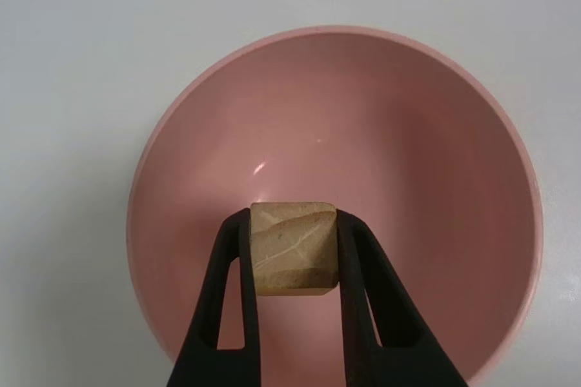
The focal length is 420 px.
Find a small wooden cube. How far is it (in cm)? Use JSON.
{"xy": [293, 228], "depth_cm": 11.8}
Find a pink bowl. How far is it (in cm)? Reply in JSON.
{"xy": [336, 117], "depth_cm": 20.0}
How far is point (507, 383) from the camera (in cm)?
20.0
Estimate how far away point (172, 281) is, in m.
0.179
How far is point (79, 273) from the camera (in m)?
0.256
